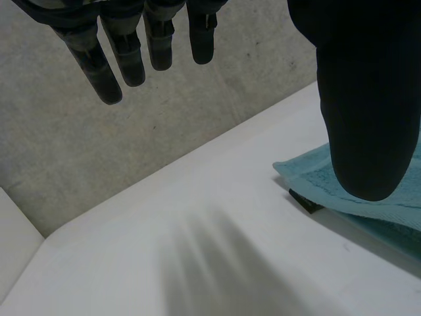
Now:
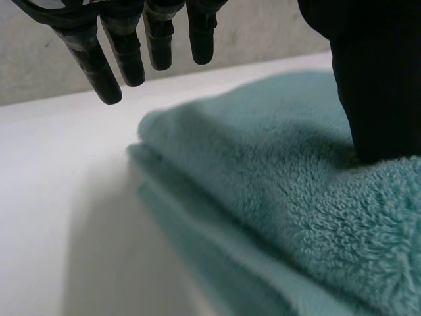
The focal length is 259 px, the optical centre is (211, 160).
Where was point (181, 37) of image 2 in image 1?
[249, 82]
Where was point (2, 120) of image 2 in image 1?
[145, 193]
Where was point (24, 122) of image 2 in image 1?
[162, 190]
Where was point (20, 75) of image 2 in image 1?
[141, 156]
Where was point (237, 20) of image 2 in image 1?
[292, 50]
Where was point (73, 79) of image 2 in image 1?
[177, 146]
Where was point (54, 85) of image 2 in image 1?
[164, 155]
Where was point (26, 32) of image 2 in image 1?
[139, 123]
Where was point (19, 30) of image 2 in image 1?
[135, 123]
